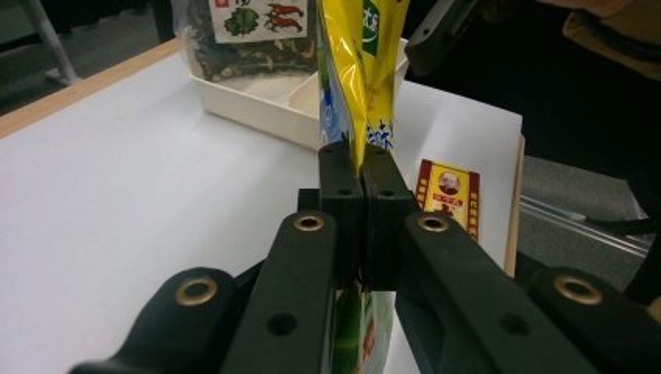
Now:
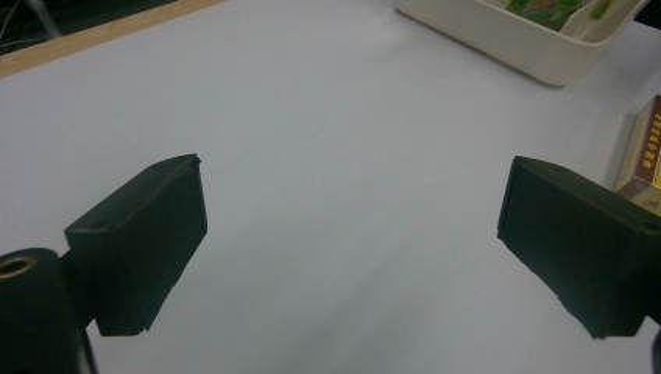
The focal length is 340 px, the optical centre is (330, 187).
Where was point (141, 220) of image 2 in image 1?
on the gripper
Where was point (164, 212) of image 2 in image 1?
on the gripper
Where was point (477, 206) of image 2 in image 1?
hidden
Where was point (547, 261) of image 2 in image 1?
on the gripper
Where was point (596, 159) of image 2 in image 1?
hidden
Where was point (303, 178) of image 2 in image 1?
[89, 343]
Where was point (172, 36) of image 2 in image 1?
out of view
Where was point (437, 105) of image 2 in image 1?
[242, 209]
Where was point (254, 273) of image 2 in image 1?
out of view
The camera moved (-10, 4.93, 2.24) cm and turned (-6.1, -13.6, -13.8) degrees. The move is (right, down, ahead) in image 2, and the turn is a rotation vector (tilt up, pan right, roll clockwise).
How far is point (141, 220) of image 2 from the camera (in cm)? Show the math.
Match in image 1: it moves with the camera, so can't triangulate
Estimated depth ≈ 6.7 cm
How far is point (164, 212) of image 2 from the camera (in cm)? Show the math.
Match in image 1: it moves with the camera, so can't triangulate
Estimated depth ≈ 7.4 cm
